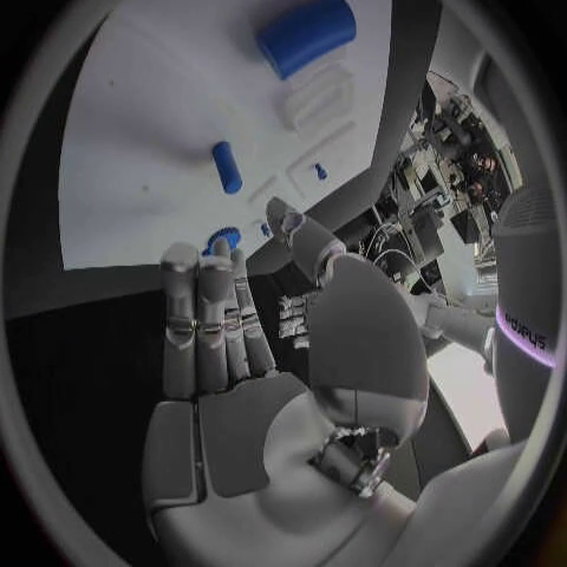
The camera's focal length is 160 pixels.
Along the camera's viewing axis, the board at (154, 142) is 0.08 meters out.
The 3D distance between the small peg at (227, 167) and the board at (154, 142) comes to 0.06 meters.
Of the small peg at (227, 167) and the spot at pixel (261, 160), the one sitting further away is the spot at pixel (261, 160).
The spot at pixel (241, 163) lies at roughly 0.16 meters from the camera.
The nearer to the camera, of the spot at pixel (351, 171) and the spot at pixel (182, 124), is the spot at pixel (182, 124).
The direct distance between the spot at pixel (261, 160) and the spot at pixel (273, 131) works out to 0.03 meters.
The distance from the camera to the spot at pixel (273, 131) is 0.14 meters.
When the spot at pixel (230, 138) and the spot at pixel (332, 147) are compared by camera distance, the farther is the spot at pixel (332, 147).
